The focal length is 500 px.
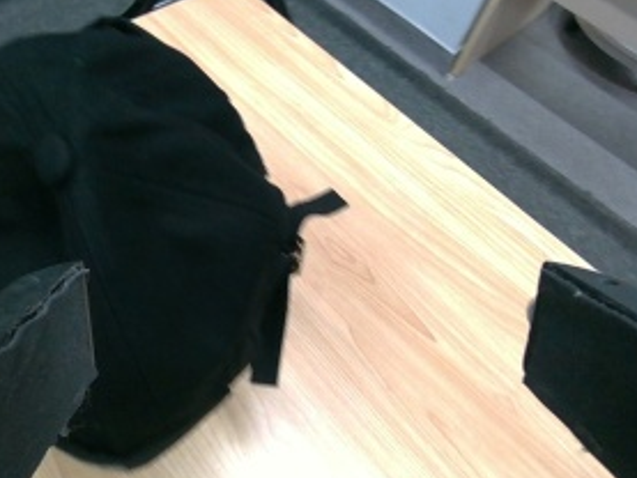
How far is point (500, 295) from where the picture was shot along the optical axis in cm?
48.6

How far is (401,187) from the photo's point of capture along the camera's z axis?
0.531 meters

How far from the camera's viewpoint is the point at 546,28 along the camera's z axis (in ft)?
6.085

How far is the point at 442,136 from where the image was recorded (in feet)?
4.800

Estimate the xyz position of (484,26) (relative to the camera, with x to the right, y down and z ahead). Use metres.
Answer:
(0.458, -0.596, 1.464)

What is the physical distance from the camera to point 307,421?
385 mm

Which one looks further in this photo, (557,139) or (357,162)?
(557,139)

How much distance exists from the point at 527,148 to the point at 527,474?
1.256m

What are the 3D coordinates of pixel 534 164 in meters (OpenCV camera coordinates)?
(0.604, -0.210, 1.482)

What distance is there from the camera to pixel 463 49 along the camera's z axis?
1.523m

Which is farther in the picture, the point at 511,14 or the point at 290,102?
the point at 511,14

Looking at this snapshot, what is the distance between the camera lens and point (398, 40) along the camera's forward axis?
5.345 feet

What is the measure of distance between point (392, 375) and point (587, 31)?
1.816 m

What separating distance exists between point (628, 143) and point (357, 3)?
0.944 metres

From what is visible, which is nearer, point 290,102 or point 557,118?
point 290,102

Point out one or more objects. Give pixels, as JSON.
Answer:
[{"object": "narrow black adjusting strap", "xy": [279, 309]}]

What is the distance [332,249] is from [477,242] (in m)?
0.150

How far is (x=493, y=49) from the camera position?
1715mm
